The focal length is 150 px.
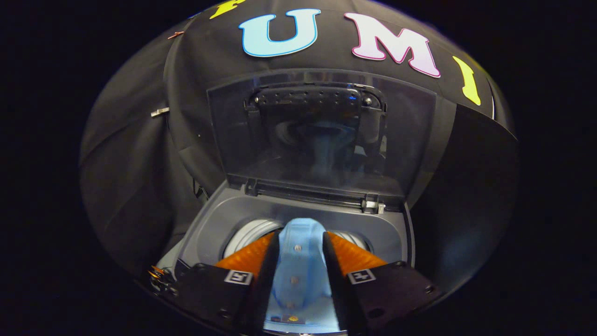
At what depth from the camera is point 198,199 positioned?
875 millimetres

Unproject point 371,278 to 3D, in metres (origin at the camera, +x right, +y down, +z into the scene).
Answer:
(0.036, 0.063, 0.056)

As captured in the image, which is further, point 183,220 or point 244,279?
point 183,220

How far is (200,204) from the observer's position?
902 millimetres

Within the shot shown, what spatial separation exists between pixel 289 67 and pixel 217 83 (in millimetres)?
310

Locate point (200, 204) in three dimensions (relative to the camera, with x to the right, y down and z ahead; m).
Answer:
(-0.731, 0.244, 0.901)

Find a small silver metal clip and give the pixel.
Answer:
(159, 111)

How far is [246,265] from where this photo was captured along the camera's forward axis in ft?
0.270

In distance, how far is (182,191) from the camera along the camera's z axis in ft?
2.449

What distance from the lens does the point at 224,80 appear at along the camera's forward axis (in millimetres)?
429

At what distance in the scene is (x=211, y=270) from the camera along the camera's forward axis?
0.191 feet

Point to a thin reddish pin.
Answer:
(176, 34)

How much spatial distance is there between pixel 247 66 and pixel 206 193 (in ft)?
3.026

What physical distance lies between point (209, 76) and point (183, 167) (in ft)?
1.973

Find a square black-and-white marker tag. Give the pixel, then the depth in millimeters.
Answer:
(238, 277), 59 millimeters

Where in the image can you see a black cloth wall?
(140, 154)

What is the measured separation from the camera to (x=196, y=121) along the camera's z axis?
22.65 inches

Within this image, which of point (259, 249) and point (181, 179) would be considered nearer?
point (259, 249)

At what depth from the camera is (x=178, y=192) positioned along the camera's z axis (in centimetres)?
72.1

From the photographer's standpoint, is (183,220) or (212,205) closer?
(212,205)

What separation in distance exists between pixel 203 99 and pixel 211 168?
0.460 meters
